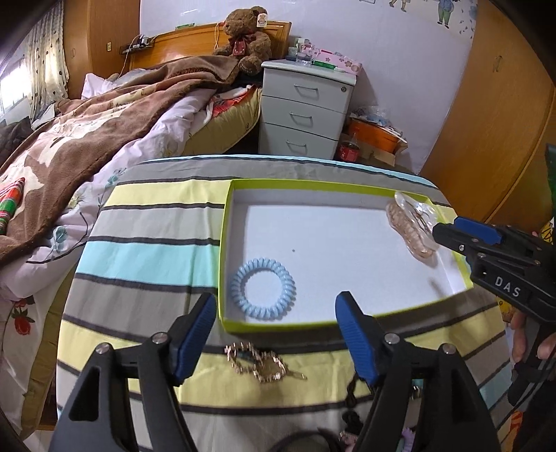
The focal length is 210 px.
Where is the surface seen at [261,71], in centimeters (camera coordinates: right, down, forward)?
(-6.1, -76.7, 75.2)

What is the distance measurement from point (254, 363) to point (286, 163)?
264 millimetres

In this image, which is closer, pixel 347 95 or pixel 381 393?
pixel 381 393

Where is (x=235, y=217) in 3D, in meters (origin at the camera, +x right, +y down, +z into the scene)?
(-0.042, -0.023, 0.226)

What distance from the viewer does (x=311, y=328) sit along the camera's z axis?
0.530ft

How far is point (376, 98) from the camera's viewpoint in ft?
3.20

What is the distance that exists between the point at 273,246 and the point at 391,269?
0.434 feet

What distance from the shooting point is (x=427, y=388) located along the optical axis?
0.167 ft

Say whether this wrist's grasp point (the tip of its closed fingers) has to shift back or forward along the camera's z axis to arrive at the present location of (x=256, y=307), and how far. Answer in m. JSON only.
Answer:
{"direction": "forward", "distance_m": 0.036}

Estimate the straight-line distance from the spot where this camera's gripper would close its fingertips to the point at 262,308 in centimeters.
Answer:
4.3

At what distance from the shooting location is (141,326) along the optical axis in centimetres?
14.7

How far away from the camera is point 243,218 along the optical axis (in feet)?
0.75

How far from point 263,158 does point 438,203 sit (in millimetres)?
322

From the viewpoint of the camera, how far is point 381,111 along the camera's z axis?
0.98 meters

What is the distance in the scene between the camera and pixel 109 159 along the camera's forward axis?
0.37 meters

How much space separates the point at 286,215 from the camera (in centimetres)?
23.7

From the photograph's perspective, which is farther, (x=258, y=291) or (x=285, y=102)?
(x=285, y=102)

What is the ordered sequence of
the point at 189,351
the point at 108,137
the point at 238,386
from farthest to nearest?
the point at 108,137, the point at 238,386, the point at 189,351

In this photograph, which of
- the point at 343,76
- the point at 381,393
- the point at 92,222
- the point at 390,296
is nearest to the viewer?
the point at 381,393

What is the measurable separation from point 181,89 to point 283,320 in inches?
30.80

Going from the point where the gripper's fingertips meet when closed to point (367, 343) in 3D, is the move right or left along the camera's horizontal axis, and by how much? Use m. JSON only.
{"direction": "right", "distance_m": 0.037}

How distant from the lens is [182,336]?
0.244 feet

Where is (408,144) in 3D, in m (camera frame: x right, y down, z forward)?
(0.873, -0.621, 1.094)

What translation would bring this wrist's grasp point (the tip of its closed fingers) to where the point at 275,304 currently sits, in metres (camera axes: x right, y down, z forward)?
(0.001, 0.018, 0.040)

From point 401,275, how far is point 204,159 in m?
0.31

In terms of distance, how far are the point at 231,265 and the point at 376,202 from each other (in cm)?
19.9

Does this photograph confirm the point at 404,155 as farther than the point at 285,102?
Yes
